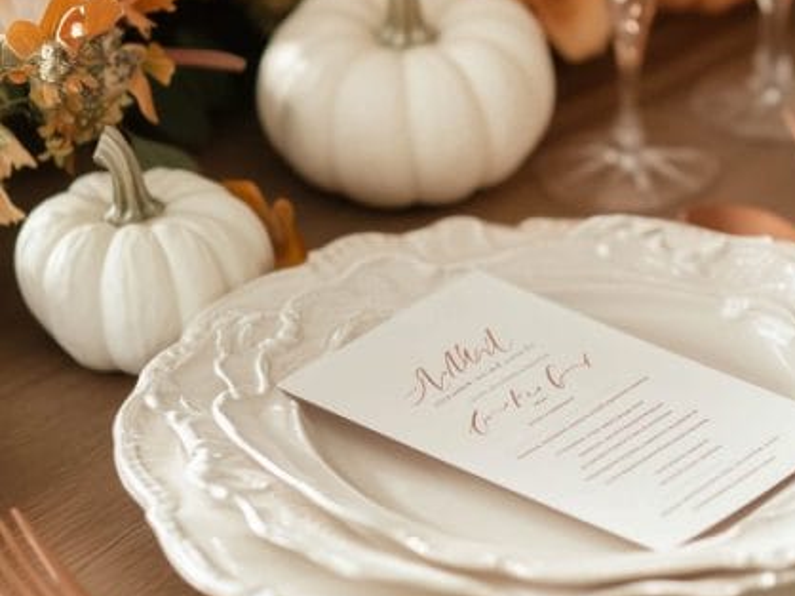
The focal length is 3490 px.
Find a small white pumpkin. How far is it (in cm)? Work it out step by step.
Pixel: (406, 84)
Edges: (257, 92), (554, 77)
Size in the image = √((554 - 257)² + (92 - 77)²) = 297 px
Physical size ≈ 11.3 cm
Depth = focal length × physical size / size in the image = 3490 × 11.3 / 297 = 132.8 cm
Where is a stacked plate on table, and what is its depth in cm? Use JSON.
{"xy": [535, 562], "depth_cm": 107.2}
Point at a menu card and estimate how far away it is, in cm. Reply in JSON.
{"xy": [567, 412], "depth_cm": 116.5}
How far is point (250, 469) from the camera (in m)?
1.12
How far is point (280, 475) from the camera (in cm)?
111.7
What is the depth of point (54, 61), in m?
1.16
